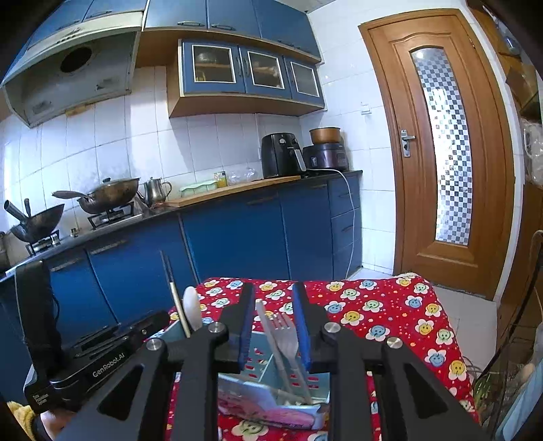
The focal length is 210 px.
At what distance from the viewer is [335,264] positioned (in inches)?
53.32

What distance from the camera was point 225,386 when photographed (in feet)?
0.502

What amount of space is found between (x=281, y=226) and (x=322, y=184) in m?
0.379

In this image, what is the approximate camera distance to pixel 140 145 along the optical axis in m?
0.943

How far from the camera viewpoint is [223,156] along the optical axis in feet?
4.182

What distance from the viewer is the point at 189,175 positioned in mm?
1158

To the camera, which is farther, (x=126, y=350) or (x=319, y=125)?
(x=319, y=125)

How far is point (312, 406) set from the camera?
0.138 meters

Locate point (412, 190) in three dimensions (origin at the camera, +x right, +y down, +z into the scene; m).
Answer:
(0.910, -0.295, 1.109)

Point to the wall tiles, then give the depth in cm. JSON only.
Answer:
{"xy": [103, 149], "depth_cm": 80.0}

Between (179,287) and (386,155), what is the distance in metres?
1.419

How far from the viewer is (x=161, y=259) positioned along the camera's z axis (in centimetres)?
67.6

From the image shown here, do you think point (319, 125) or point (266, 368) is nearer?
point (266, 368)

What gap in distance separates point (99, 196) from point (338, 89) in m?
1.642

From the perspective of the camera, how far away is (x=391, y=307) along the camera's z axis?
0.326 metres

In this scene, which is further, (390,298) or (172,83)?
(172,83)

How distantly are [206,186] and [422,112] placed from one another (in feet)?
4.637

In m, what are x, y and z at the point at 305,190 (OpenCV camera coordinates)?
(0.175, -0.239, 1.070)
